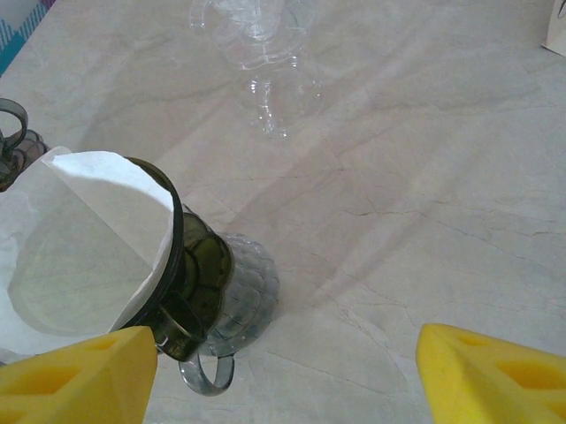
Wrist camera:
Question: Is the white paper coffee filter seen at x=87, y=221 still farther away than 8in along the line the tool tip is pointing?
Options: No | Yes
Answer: No

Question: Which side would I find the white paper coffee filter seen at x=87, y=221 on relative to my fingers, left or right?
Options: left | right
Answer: left

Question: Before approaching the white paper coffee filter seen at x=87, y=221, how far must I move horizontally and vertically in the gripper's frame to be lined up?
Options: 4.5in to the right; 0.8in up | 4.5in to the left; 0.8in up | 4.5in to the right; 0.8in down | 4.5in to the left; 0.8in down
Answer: 4.5in to the left; 0.8in down

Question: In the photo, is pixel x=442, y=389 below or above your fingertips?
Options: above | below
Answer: below

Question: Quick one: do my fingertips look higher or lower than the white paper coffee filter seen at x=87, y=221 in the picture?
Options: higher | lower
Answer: lower

